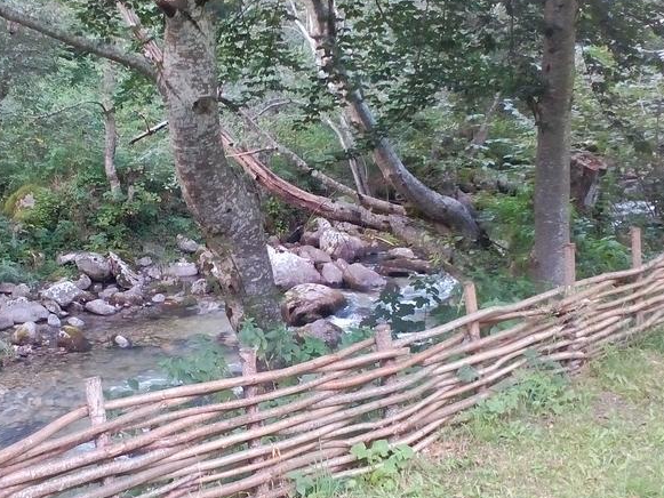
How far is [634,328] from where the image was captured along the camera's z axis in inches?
197

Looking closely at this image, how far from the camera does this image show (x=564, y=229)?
561 cm

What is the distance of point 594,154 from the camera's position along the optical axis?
8189 mm

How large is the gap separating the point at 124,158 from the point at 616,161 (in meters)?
8.96

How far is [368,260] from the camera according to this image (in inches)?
499

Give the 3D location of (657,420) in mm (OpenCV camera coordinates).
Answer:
(1599, 855, 3987)

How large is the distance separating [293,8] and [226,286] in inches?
250

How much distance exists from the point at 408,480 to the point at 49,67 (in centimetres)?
1215

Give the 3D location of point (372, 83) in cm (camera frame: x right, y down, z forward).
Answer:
(30, -128, 609)

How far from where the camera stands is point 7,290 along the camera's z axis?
1118cm

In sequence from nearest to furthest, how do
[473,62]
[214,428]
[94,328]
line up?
[214,428] < [473,62] < [94,328]

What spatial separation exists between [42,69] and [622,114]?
9.81m

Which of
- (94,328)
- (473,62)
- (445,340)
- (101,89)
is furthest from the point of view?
(101,89)

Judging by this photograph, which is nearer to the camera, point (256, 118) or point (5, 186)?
point (256, 118)

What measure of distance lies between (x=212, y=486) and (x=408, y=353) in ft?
3.73

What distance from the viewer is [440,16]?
19.2 ft

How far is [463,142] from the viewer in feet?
29.1

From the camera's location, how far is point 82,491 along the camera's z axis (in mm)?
2788

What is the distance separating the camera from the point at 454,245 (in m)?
6.73

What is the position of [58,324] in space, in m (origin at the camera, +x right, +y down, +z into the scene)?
(-3.54, 0.98, 9.62)

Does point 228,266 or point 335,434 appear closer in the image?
point 335,434

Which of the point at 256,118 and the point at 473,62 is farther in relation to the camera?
the point at 256,118

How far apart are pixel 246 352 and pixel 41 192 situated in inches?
438
